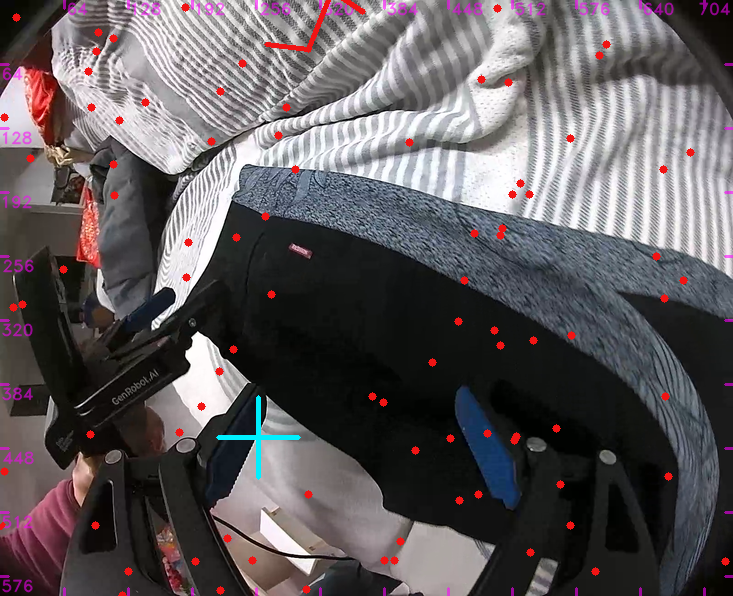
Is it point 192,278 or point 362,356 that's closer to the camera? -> Weighing point 192,278 against point 362,356 for camera distance, the nearer is point 362,356.
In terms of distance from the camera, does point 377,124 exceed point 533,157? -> yes
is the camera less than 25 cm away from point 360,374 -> yes
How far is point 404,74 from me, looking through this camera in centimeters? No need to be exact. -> The estimated depth of point 404,74 from the camera is 14 cm.
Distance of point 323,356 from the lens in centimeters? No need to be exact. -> From the viewpoint of this photo, point 323,356 is 21 cm away.
